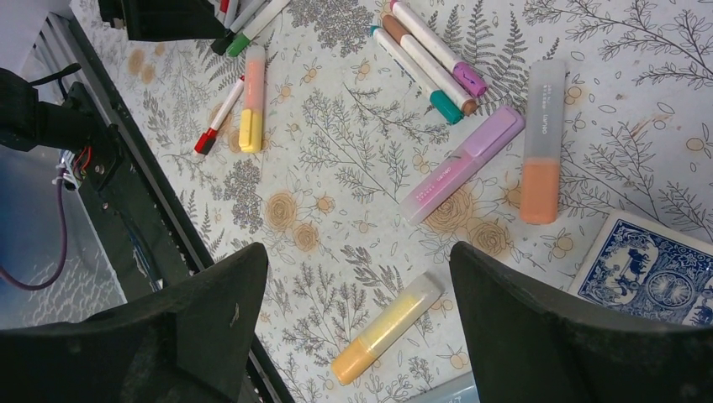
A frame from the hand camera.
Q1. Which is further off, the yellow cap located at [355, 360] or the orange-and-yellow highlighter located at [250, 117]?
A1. the orange-and-yellow highlighter

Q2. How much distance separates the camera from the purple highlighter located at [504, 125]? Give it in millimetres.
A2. approx. 267 mm

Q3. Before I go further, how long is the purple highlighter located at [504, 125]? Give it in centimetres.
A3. approx. 11.7 cm

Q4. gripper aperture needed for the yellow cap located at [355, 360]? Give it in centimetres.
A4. approx. 2.4 cm

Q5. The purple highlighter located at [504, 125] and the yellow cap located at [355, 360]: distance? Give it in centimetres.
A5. approx. 22.3 cm

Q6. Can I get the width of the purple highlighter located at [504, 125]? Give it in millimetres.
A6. approx. 23 mm

